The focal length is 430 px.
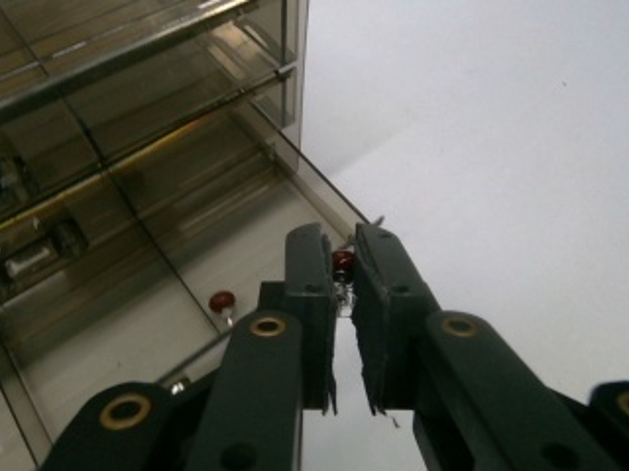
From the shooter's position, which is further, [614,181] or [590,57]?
[590,57]

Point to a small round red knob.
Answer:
[343,261]

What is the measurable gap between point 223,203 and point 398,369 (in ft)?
0.490

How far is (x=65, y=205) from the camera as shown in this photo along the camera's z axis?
0.439 ft

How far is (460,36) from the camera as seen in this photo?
0.938 feet

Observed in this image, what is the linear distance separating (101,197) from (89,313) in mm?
64

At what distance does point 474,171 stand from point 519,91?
0.242 feet

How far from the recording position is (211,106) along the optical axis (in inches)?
5.84

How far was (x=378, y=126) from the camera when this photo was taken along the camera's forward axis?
9.57 inches

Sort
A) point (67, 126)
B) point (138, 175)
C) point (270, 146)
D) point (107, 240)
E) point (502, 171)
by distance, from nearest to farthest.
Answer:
point (67, 126) → point (138, 175) → point (107, 240) → point (270, 146) → point (502, 171)

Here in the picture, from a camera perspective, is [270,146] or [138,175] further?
[270,146]

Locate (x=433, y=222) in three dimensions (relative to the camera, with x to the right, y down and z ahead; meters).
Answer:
(0.059, -0.006, 0.215)

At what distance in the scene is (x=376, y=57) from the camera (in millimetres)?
270

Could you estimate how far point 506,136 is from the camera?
0.247m

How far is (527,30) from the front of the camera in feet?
0.962

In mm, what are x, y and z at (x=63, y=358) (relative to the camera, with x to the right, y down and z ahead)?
(-103, 51, 170)

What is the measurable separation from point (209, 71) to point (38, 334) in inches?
5.13

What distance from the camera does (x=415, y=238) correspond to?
210 millimetres
